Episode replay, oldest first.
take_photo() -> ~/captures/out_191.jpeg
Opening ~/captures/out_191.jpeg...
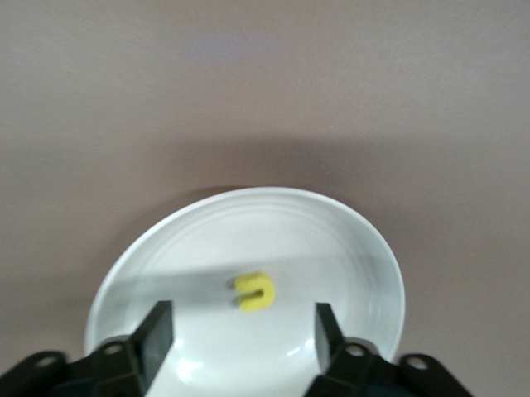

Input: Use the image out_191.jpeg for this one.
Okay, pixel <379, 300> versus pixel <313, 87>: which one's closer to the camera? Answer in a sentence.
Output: Between pixel <379, 300> and pixel <313, 87>, the one that comes first in depth is pixel <313, 87>.
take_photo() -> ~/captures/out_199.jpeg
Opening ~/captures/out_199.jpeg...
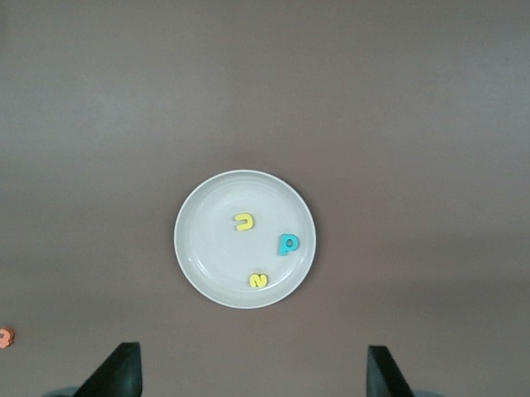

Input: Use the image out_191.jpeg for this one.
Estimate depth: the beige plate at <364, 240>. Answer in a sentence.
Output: The range from the camera to the beige plate at <364, 240> is 20.0 cm.
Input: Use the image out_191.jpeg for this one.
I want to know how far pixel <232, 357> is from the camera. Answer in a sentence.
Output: The distance between the lens and pixel <232, 357> is 22.1 cm.
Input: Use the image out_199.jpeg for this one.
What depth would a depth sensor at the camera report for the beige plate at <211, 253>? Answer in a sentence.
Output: The depth of the beige plate at <211, 253> is 56.2 cm.
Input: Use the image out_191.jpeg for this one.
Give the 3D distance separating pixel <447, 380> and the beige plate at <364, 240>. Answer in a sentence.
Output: The vector from pixel <447, 380> to the beige plate at <364, 240> has a length of 10.9 cm.
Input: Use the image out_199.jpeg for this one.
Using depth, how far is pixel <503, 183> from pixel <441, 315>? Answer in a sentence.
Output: In the real scene, pixel <503, 183> and pixel <441, 315> are separated by 21.0 cm, point to point.
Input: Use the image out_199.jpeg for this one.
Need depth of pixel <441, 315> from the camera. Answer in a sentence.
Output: From the look of it, pixel <441, 315> is 55.1 cm from the camera.
